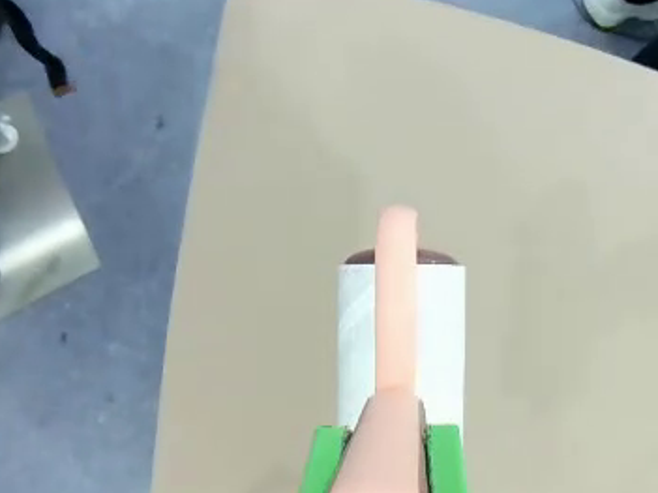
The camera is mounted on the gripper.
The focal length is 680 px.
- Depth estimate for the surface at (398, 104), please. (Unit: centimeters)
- around 42.2 centimeters
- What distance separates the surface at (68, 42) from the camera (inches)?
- around 50.4 inches
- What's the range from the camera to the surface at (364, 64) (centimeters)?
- around 42.3 centimeters
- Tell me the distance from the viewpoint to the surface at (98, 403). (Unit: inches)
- around 46.0 inches
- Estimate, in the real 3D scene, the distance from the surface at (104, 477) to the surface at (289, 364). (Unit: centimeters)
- around 92.7 centimeters
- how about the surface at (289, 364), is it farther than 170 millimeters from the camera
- yes
